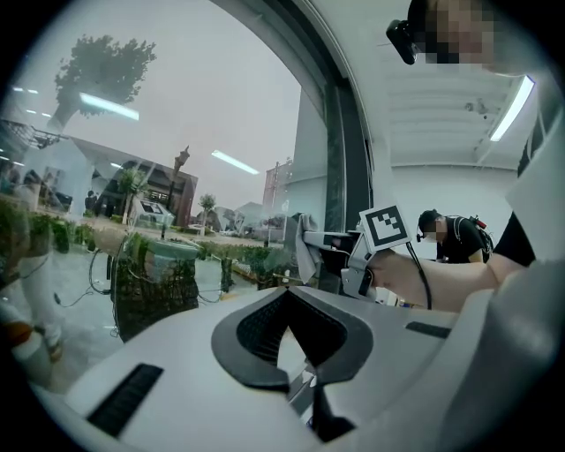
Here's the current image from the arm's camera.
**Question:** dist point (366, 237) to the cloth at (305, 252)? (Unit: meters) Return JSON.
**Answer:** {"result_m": 0.128}

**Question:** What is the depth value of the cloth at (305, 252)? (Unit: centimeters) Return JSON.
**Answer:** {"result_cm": 27.1}

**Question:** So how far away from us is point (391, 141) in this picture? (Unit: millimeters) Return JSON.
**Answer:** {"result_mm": 1580}

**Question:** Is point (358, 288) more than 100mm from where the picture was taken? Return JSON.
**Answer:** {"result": true}

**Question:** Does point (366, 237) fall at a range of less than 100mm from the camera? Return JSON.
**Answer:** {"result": false}

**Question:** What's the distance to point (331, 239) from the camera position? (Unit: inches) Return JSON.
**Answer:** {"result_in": 9.0}

